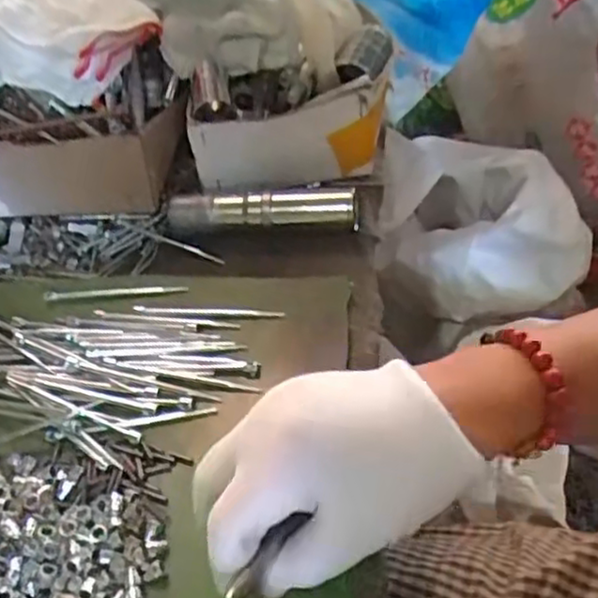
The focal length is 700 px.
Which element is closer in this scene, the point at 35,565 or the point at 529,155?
the point at 35,565

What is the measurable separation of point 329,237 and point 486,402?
18.5 centimetres

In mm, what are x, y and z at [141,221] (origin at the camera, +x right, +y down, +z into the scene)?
(-107, -53, 473)

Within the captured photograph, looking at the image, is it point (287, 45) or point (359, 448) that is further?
point (287, 45)

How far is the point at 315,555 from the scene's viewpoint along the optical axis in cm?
27.7

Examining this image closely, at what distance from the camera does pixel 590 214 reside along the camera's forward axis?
106.7cm

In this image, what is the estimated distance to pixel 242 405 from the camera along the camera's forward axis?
0.366 metres

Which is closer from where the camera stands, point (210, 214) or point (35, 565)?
point (35, 565)

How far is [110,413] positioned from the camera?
1.203 feet

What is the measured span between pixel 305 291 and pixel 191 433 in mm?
111

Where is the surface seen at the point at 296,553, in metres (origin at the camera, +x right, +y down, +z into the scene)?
(-0.001, 0.101, 0.278)

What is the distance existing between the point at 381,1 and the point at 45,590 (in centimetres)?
68.1

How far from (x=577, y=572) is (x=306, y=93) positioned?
34.1 cm

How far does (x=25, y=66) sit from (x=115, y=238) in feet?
0.409

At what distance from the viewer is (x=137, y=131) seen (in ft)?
1.459

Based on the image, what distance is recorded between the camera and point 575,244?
2.781 feet

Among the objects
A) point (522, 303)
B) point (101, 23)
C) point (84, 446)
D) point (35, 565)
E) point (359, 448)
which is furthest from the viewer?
point (522, 303)

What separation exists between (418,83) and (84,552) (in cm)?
71.8

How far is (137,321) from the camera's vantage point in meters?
0.407

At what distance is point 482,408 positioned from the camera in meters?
0.282

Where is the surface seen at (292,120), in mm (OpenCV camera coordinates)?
(-4, -113, 445)

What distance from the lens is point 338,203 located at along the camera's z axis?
44.0 centimetres

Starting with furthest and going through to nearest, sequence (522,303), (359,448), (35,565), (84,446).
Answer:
(522,303)
(84,446)
(35,565)
(359,448)
